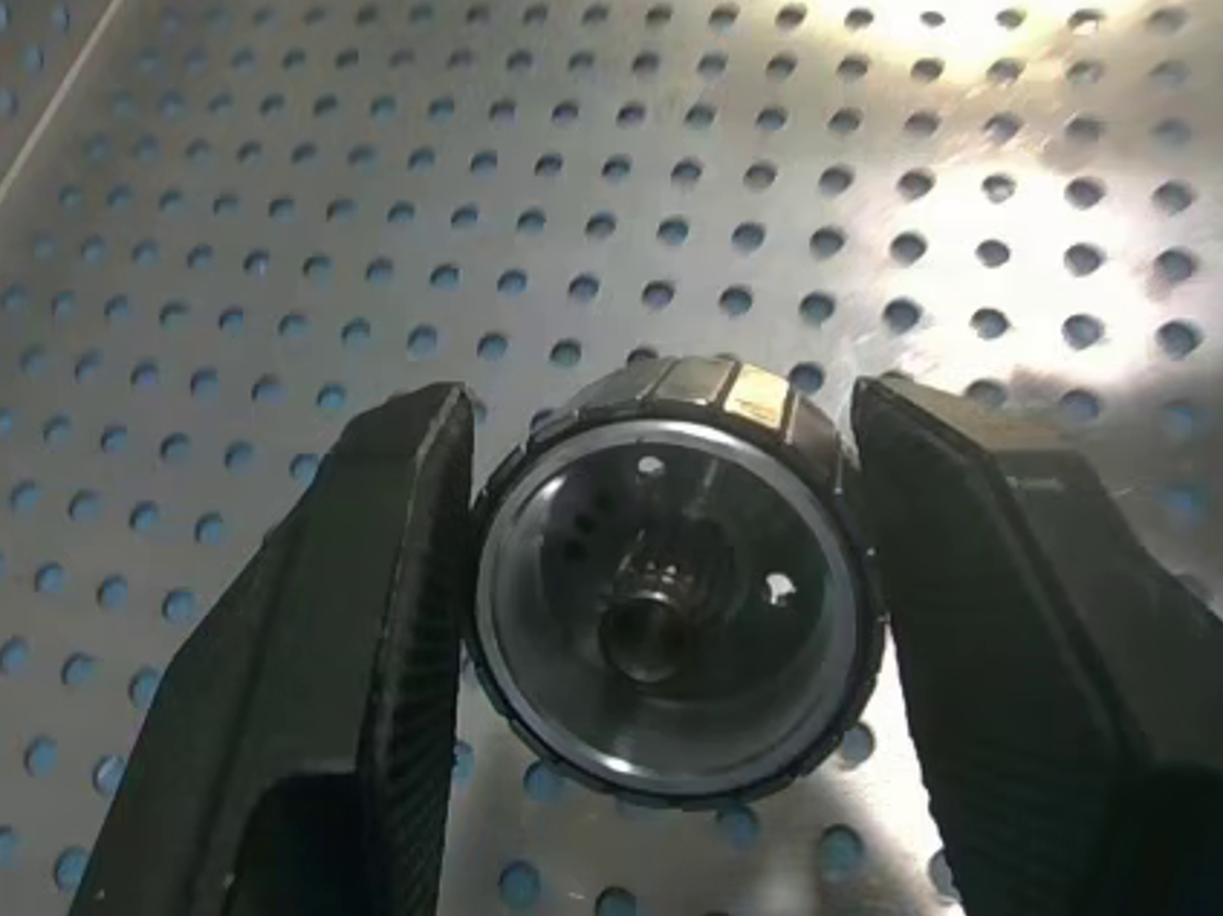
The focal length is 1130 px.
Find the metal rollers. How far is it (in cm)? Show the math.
Pixel: (675, 576)
Endpoints: (676, 359), (676, 804)
Size in the image = 804 - 359 = 445 px
Actual size: about 3.9 cm
Distance = focal length * actual size / size in the image = 1130 * 3.9 / 445 = 9.9 cm
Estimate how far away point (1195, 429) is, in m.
0.174
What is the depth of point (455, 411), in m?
0.094
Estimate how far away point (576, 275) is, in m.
0.221
